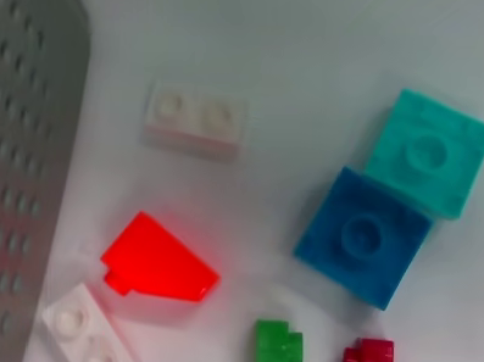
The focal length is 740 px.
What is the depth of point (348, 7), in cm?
25.7
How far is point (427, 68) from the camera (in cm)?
25.1
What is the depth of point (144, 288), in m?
0.221
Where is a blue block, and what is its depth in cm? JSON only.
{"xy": [362, 240], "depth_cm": 22.8}
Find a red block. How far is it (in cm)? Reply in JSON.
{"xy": [148, 263], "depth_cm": 22.3}
